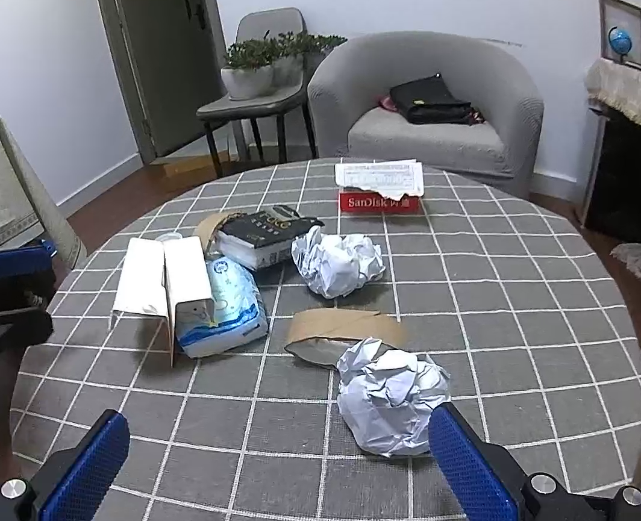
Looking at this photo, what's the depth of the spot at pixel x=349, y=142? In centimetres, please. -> About 110.1cm from the camera.
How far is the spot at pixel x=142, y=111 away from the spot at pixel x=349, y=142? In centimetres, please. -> Estimated: 179.0cm.
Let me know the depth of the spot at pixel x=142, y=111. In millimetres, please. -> I'd say 2169mm.
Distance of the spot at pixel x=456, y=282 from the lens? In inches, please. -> Estimated at 10.0in.
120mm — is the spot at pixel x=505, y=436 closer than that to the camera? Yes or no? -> No.
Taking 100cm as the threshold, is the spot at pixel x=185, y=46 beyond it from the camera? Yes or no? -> Yes.
